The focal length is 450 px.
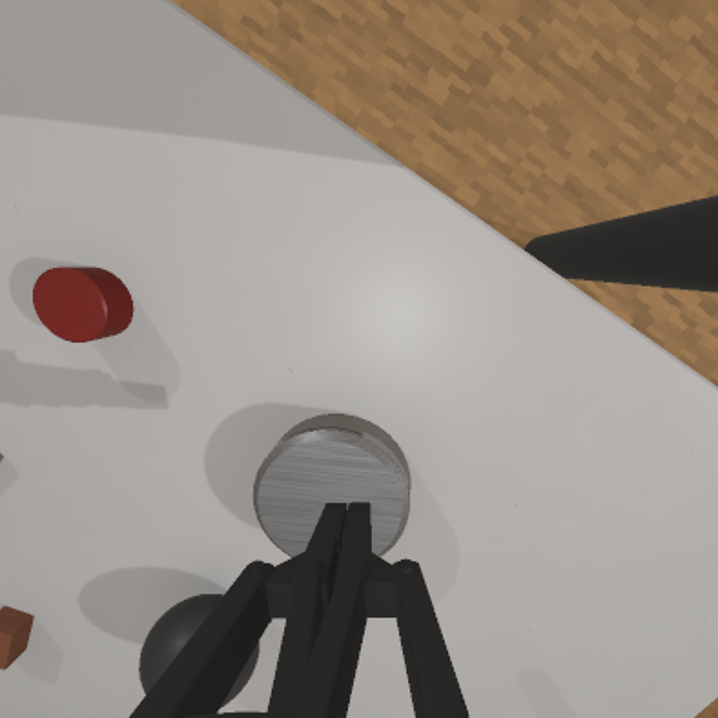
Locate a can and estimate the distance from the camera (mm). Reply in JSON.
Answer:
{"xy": [332, 474], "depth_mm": 230}

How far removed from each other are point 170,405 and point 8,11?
188 mm

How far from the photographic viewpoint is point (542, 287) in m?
0.231

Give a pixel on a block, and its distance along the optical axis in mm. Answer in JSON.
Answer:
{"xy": [4, 636], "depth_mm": 301}

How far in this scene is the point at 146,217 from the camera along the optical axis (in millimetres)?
252

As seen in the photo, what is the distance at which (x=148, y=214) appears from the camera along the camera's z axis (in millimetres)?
252

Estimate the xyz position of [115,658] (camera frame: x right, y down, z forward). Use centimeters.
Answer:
(-17.3, 21.6, 31.8)

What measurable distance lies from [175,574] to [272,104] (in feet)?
0.920

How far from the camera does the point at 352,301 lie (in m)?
0.246

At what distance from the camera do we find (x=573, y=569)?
26.0 cm

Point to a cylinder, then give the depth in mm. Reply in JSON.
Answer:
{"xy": [82, 303], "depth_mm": 241}

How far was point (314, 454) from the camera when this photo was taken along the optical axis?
22.9cm

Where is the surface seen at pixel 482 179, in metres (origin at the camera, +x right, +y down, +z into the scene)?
(0.288, -0.404, 1.063)

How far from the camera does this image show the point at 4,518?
0.303m

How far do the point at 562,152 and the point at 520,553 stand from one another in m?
1.026

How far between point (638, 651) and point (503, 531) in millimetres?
138

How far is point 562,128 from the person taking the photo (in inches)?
40.17
